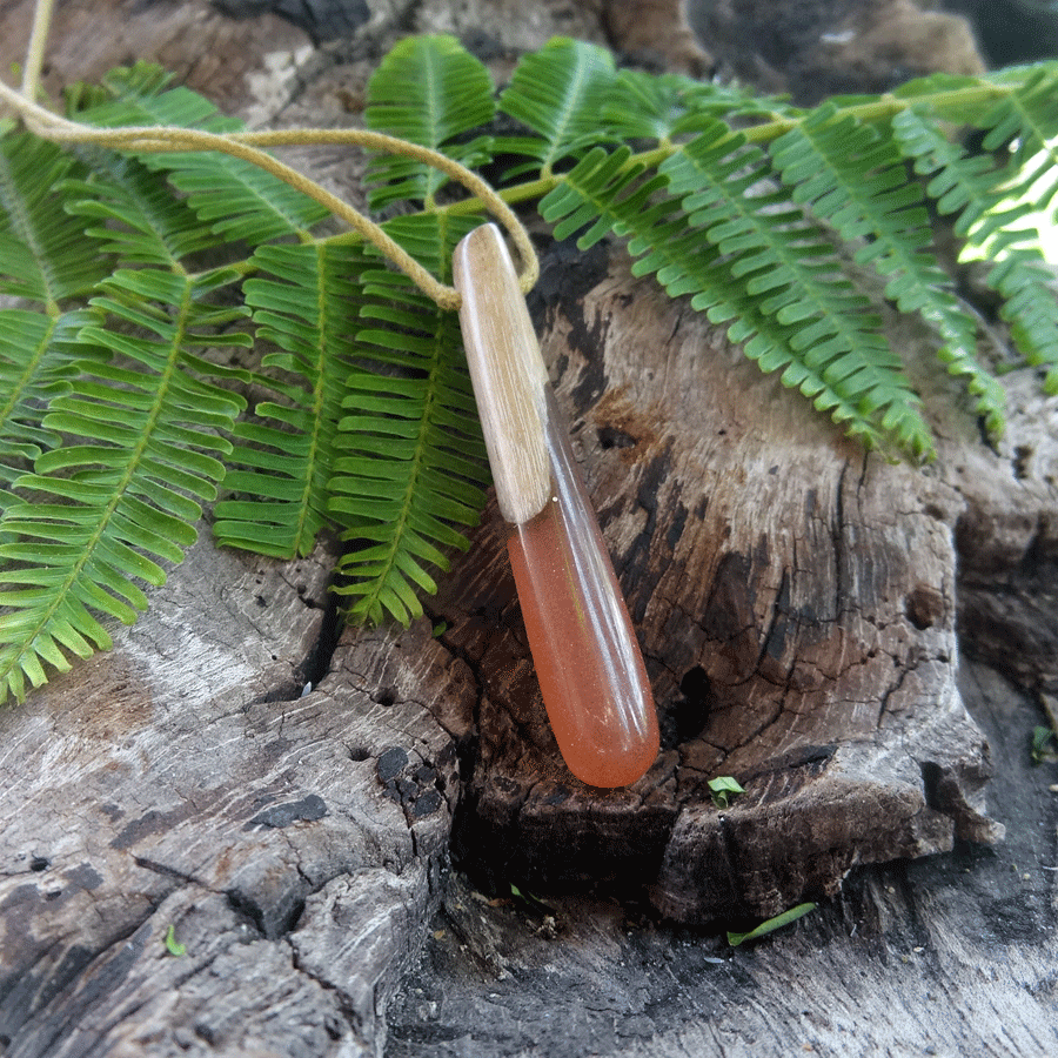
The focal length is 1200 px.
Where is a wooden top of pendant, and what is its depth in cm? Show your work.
Position in the image: (504, 373)
Opposite edges: (481, 227), (528, 519)
Size in the image = sqrt((528 - 481)**2 + (519 - 227)**2) = 296 px
Real size ~ 3.2 cm
Depth = focal length * real size / size in the image = 1200 * 3.2 / 296 = 13.0 cm
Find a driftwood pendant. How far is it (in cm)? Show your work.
Position in the image: (553, 535)
Opposite edges: (473, 234), (623, 784)
Size in the image = sqrt((623 - 473)**2 + (784 - 234)**2) = 570 px
Real size ~ 5.9 cm
Depth = focal length * real size / size in the image = 1200 * 5.9 / 570 = 12.4 cm
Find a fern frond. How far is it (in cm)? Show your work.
Position in the image: (404, 437)
Opposite edges: (394, 614), (422, 215)
Size in the image = sqrt((422 - 394)**2 + (614 - 215)**2) = 400 px
Real size ~ 4.5 cm
Depth = focal length * real size / size in the image = 1200 * 4.5 / 400 = 13.5 cm
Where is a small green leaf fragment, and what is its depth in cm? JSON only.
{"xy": [770, 924], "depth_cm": 11.9}
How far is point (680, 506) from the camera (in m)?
0.137
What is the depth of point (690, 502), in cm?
13.7
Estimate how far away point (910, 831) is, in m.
0.120
